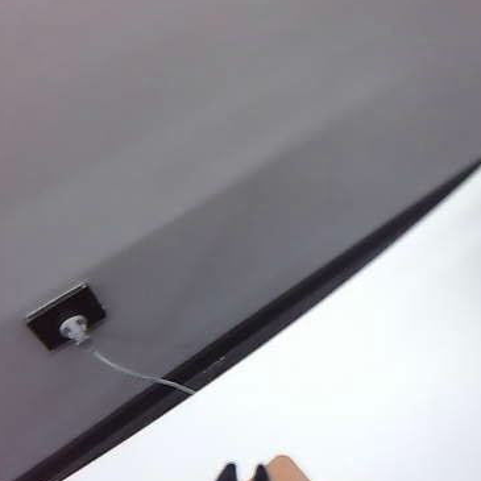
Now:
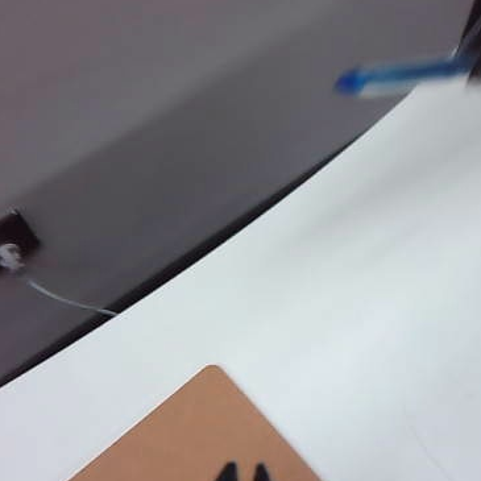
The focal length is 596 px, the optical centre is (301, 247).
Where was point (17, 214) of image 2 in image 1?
[87, 287]
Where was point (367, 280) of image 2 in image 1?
[441, 362]
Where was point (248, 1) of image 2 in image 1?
[308, 80]
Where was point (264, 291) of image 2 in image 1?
[334, 374]
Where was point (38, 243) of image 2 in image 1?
[105, 314]
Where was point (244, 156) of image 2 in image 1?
[302, 225]
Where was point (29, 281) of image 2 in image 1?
[94, 352]
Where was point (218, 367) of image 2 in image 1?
[287, 456]
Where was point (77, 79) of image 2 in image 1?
[146, 159]
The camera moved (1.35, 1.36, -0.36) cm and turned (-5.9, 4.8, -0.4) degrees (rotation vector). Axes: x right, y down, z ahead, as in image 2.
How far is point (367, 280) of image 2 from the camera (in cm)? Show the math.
In image 1: (441, 362)
Lens distortion: small
With the camera's turn undone = (441, 362) rotated by (5.9, -4.8, 0.4) degrees = (387, 299)
Shift in x = 387 - 367 = 20 px
Pixels from centre = 387 - 301 = 86 px
Depth = (focal length * move right - pixels from centre * move ahead) / shift = (596 * 1.35 - 86 * (-0.36)) / 20 = (804.6 - (-30.96)) / 20 = 835.56 / 20 = 41.8 cm
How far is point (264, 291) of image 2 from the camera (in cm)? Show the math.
In image 1: (334, 374)
Lens distortion: small
With the camera's turn undone = (334, 374) rotated by (5.9, -4.8, 0.4) degrees = (283, 311)
Shift in y = 311 - 291 = 20 px
Pixels from centre = 311 - 247 = 64 px
Depth = (focal length * move down - pixels from centre * move ahead) / shift = (596 * 1.36 - 64 * (-0.36)) / 20 = (810.56 - (-23.04)) / 20 = 833.6 / 20 = 41.7 cm
